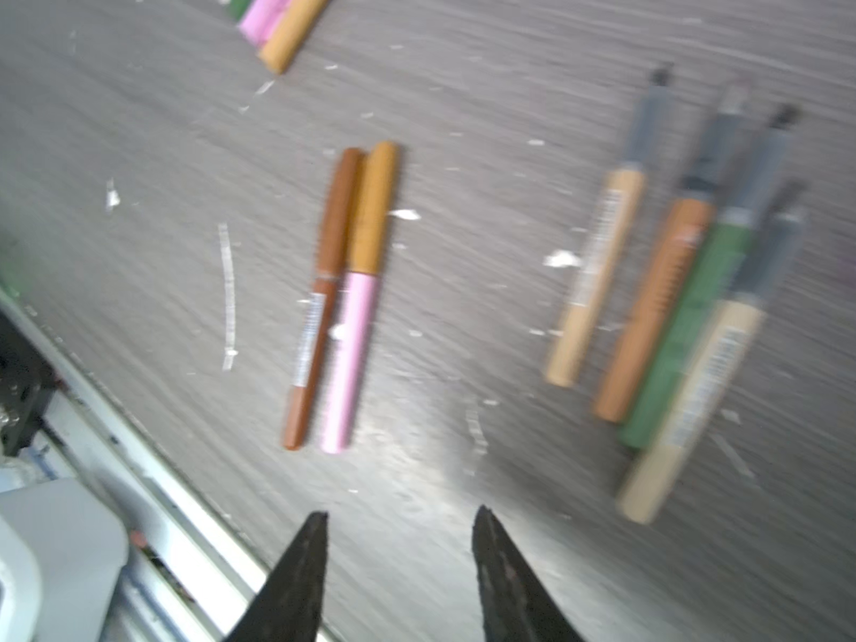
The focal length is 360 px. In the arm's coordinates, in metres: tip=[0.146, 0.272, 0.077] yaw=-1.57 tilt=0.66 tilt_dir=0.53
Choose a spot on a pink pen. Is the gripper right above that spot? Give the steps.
Pink pen: at (381, 163)
Where the gripper would land: (457, 461)
Error right in the picture: about -0.030 m
Error up in the picture: about 0.125 m
Picture right, in the arm's axes = (cos(yaw), sin(yaw)) = (cos(-1.57), sin(-1.57)) = (0.001, -1.000)
Picture up, in the arm's axes = (-sin(yaw), cos(yaw)) = (1.000, 0.001)
Move = error right * picture right + error up * picture up = -0.030 * (0.001, -1.000) + 0.125 * (1.000, 0.001) = (0.125, 0.030) m
Target = tip + move = (0.146, 0.272) + (0.125, 0.030) = (0.271, 0.302) m
Distance to move = sqrt(0.125^2 + 0.030^2) = 0.129 m
Lined up (within 0.02 m)? 0.129 >= 0.02, so no
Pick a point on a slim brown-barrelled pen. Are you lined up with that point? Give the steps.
Slim brown-barrelled pen: at (346, 177)
Where the gripper would land: (457, 461)
Error right in the picture: about -0.048 m
Error up in the picture: about 0.122 m
Picture right, in the arm's axes = (cos(yaw), sin(yaw)) = (cos(-1.57), sin(-1.57)) = (0.001, -1.000)
Picture up, in the arm's axes = (-sin(yaw), cos(yaw)) = (1.000, 0.001)
Move = error right * picture right + error up * picture up = -0.048 * (0.001, -1.000) + 0.122 * (1.000, 0.001) = (0.122, 0.048) m
Target = tip + move = (0.146, 0.272) + (0.122, 0.048) = (0.268, 0.320) m
Distance to move = sqrt(0.122^2 + 0.048^2) = 0.131 m
Lined up (within 0.02 m)? 0.131 >= 0.02, so no
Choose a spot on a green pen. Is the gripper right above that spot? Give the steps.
Green pen: at (738, 219)
Where the gripper would land: (457, 461)
Error right in the picture: about 0.101 m
Error up in the picture: about 0.087 m
Picture right, in the arm's axes = (cos(yaw), sin(yaw)) = (cos(-1.57), sin(-1.57)) = (0.001, -1.000)
Picture up, in the arm's axes = (-sin(yaw), cos(yaw)) = (1.000, 0.001)
Move = error right * picture right + error up * picture up = 0.101 * (0.001, -1.000) + 0.087 * (1.000, 0.001) = (0.087, -0.101) m
Target = tip + move = (0.146, 0.272) + (0.087, -0.101) = (0.233, 0.171) m
Distance to move = sqrt(0.087^2 + (-0.101)^2) = 0.133 m
Lined up (within 0.02 m)? 0.133 >= 0.02, so no
